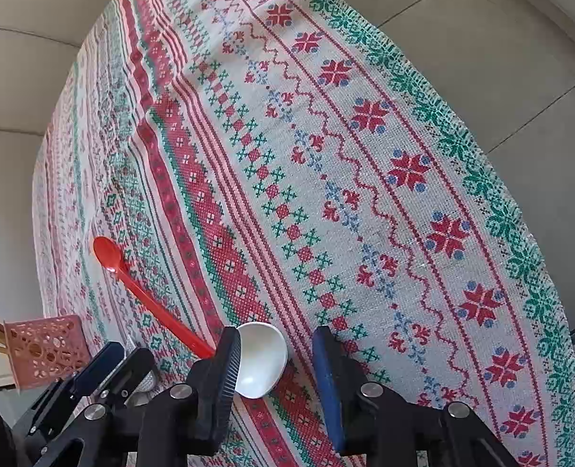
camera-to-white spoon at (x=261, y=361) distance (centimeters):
12.7
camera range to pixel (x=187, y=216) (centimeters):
16.5
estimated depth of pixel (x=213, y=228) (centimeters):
15.3
